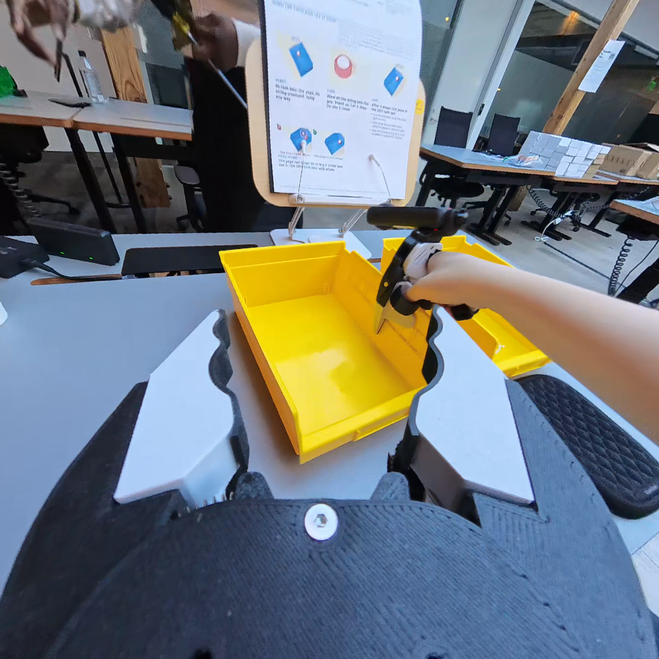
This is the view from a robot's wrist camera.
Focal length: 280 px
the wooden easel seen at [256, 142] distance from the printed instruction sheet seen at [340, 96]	168 mm.
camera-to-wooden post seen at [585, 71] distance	3239 mm.
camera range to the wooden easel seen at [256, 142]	461 mm.
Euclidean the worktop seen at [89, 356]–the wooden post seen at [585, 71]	5344 mm.
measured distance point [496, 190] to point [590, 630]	3679 mm.
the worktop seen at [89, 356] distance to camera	352 mm.
